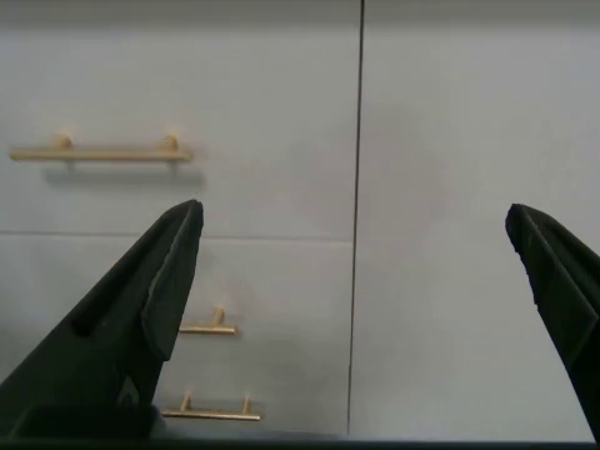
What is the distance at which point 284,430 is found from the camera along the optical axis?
2.467 feet

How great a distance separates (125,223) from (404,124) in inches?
11.33

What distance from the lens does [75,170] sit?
38.0cm

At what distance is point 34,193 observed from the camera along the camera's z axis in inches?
15.84

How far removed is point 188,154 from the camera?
0.33 metres

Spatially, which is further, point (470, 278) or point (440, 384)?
point (440, 384)

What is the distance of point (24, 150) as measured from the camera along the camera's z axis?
13.14 inches

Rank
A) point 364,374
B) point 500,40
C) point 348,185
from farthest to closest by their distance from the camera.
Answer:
point 364,374 > point 348,185 > point 500,40

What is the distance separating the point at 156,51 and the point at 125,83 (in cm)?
4.0

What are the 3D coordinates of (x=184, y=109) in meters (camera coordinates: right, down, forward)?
(-0.091, -0.092, 0.329)

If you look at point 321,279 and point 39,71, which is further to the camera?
point 321,279

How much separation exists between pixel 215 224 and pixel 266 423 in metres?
0.48

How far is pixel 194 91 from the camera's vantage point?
12.51 inches

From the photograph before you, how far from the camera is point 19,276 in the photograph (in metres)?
0.50

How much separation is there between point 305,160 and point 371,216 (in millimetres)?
88

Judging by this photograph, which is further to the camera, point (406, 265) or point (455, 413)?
point (455, 413)

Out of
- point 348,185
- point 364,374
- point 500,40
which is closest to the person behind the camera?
point 500,40

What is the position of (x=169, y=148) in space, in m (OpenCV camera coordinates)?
(-0.108, -0.064, 0.347)

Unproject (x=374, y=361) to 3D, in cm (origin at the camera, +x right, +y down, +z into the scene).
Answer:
(10.3, 19.0, 55.9)

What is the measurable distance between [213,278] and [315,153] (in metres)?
0.20

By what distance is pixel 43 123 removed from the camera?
13.68 inches

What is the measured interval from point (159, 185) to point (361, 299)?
0.25 m

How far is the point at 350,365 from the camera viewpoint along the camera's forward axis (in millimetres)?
575
